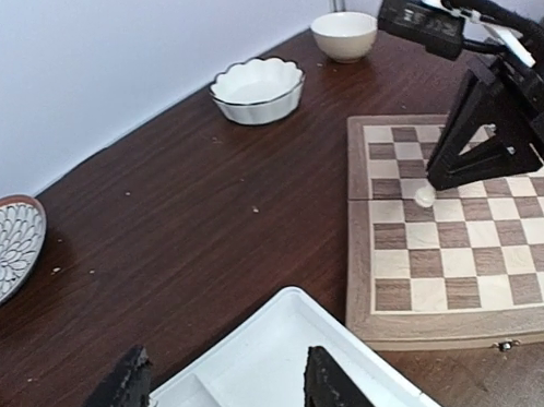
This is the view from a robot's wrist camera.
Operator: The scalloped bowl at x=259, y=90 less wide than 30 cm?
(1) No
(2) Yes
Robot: 2
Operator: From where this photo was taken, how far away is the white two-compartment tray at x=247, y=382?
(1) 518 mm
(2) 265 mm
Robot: 2
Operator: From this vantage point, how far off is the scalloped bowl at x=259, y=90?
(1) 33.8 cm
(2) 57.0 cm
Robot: 2
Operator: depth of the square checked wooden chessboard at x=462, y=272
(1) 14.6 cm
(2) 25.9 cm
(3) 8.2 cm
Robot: 2
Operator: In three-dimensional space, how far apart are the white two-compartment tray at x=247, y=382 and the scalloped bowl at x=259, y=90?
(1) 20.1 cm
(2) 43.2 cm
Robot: 2
